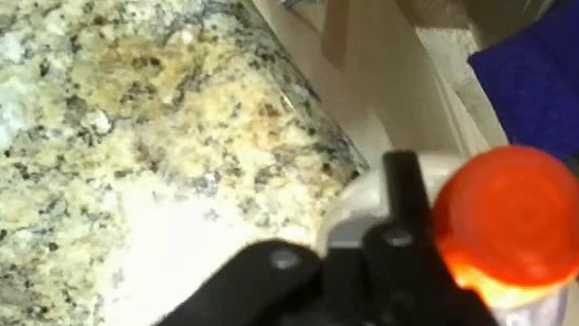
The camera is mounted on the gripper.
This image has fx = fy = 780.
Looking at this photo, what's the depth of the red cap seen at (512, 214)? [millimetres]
Maybe 146 mm.
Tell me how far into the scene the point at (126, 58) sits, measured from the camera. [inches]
12.9 in.
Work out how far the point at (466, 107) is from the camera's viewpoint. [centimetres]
The camera is 119.8 cm from the point at (466, 107).
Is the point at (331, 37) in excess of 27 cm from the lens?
Yes.
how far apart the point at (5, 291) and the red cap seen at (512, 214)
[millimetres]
Looks like 302 mm.
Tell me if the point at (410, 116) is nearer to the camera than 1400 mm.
Yes.
